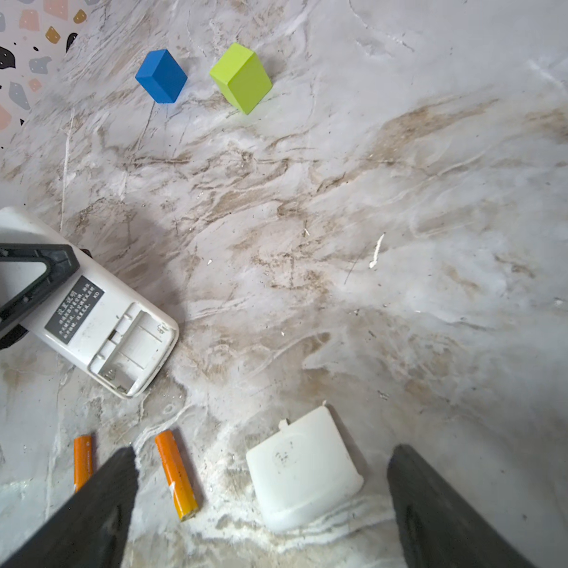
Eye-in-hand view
the blue cube at pixel x=162, y=77 is the destination; in depth from the camera, the label goes farther
If the label were picked up and set down at the green cube at pixel x=237, y=74, it would have traveled across the image to the right.
In this shot, the vertical image direction of the green cube at pixel x=237, y=74 with respect to the label is up.
The gripper lines up with the blue cube at pixel x=162, y=77 by moving to the left.
Toward the label, the blue cube at pixel x=162, y=77 must move in the image in this vertical direction: down.
